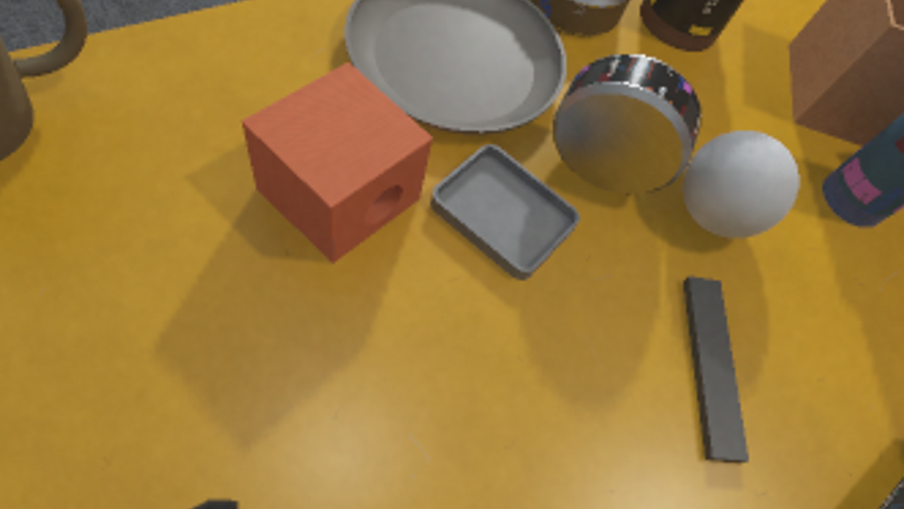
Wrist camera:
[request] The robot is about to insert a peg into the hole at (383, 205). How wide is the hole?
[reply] approximately 2.9 centimetres
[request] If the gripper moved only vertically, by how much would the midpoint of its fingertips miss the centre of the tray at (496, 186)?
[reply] approximately 20.3 centimetres
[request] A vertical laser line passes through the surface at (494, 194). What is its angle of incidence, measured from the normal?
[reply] approximately 0°
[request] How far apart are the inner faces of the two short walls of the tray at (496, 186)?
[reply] approximately 7.4 centimetres
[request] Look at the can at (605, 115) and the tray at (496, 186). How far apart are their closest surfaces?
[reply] approximately 2.3 centimetres
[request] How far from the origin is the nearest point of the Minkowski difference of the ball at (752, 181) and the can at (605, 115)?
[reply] approximately 0.6 centimetres
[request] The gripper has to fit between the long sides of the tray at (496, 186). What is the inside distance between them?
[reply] approximately 5.7 centimetres
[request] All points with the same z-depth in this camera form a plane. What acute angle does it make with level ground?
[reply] approximately 31°
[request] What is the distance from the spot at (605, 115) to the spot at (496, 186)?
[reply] approximately 7.9 centimetres
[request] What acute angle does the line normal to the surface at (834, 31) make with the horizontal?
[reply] approximately 0°
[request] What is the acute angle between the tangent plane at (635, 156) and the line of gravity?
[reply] approximately 0°
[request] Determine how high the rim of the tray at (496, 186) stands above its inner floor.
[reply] approximately 0.9 centimetres
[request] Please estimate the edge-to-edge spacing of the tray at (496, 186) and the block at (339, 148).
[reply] approximately 0.7 centimetres
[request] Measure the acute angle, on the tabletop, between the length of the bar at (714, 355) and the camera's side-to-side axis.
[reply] approximately 86°
